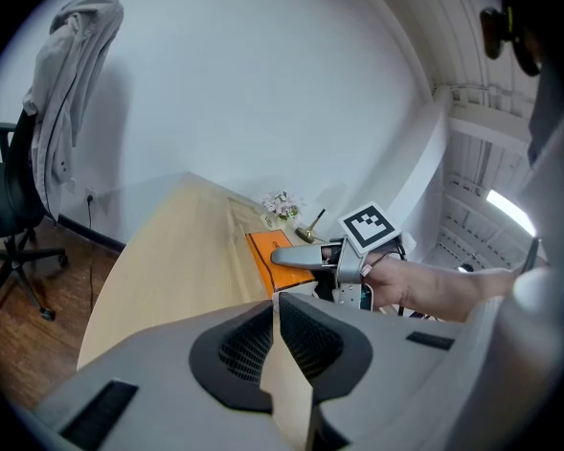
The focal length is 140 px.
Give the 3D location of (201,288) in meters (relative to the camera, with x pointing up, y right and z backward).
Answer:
(-0.115, -0.145, -0.228)

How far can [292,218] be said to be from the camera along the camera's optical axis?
2.044 feet

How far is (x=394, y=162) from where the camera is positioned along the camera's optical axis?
1.095 meters

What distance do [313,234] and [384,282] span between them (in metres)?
0.889

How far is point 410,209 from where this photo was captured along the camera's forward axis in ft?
4.086

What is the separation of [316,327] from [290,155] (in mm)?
889

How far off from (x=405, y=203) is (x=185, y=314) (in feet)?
5.591

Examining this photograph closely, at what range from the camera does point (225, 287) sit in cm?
26.4

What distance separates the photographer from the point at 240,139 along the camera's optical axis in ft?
2.214

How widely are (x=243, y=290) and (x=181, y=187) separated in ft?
1.535

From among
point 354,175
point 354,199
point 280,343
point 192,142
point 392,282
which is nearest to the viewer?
point 392,282

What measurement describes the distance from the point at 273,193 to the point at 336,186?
0.365 meters

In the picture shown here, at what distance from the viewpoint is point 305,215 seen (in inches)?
43.16

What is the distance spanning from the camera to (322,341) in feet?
0.208

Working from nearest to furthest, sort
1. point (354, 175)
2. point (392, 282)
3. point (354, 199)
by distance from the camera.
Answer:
1. point (392, 282)
2. point (354, 175)
3. point (354, 199)

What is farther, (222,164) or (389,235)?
(222,164)

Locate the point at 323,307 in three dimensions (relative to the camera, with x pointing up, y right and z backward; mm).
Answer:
(-52, 26, -83)

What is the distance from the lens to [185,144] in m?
0.579

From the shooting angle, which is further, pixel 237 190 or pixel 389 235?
pixel 237 190

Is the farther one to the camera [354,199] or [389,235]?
[354,199]

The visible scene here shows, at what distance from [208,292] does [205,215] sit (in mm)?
272

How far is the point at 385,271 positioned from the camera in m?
0.162

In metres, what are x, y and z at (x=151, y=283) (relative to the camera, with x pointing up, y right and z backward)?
(-0.092, -0.202, -0.169)
